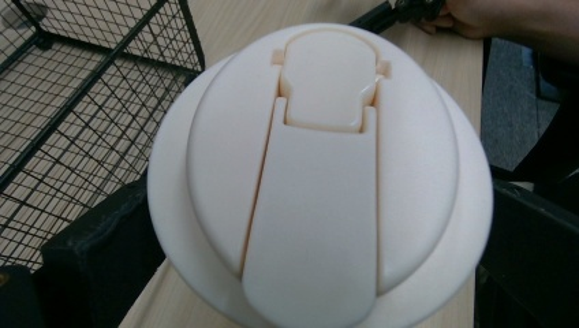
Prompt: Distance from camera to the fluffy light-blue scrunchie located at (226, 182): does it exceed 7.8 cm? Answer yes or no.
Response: not in this picture

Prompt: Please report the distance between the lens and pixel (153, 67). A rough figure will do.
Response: about 30 cm

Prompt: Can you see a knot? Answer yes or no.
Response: no

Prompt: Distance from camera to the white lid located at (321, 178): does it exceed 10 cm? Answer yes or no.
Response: no

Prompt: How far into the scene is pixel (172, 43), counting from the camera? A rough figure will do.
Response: about 33 cm

